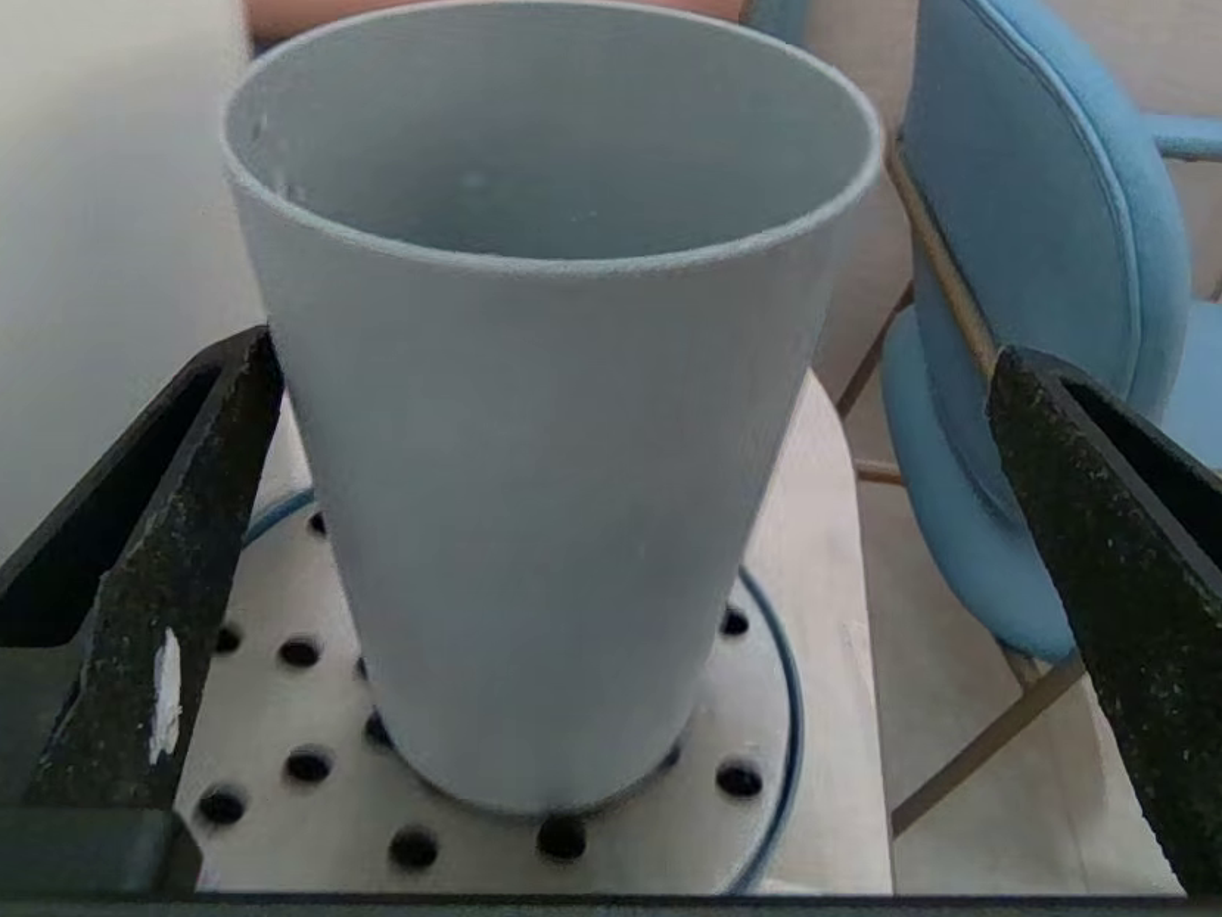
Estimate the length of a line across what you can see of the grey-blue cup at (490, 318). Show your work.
Real size ≈ 10.7 cm
Edge pixels: (370, 663), (600, 4)
Size in the image = √((600 - 370)² + (663 - 4)²) = 698 px
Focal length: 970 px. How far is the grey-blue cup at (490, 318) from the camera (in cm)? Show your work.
Depth = focal length · real size / size in the image = 970 · 10.7 / 698 = 14.9 cm
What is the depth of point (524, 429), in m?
0.106
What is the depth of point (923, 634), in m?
1.208
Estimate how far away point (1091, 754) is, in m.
1.080
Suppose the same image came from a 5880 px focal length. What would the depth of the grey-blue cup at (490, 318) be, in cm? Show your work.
Depth = focal length · real size / size in the image = 5880 · 10.7 / 698 = 90.1 cm
